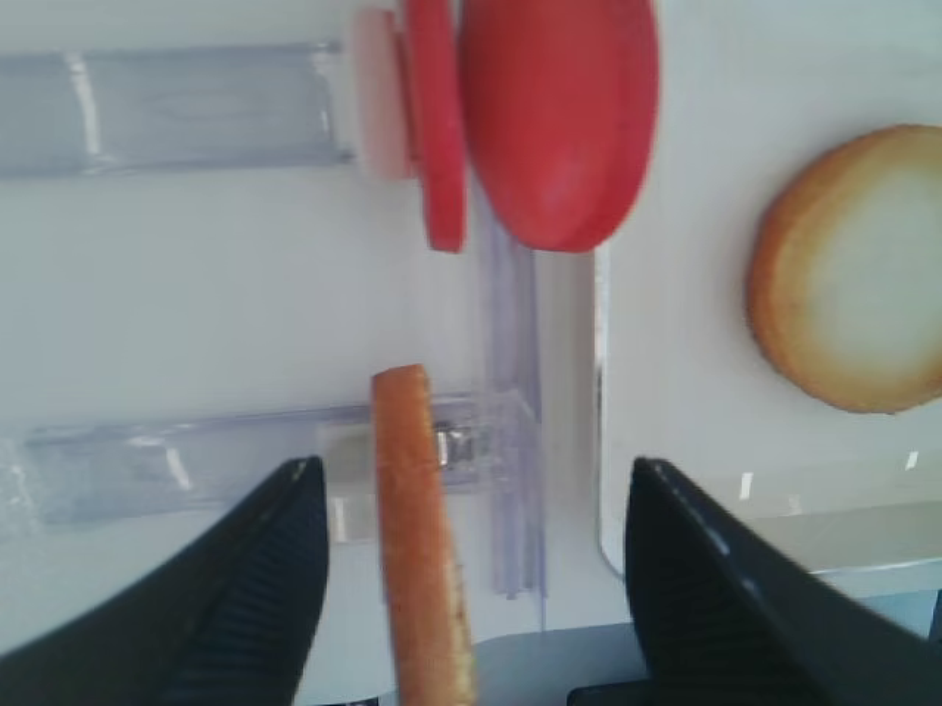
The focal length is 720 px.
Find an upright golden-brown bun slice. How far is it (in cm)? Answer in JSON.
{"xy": [420, 546], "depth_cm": 15.7}
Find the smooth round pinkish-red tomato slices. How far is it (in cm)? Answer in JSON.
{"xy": [552, 119], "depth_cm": 15.9}
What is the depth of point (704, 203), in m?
0.24
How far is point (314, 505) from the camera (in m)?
0.11
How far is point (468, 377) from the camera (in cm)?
24.9
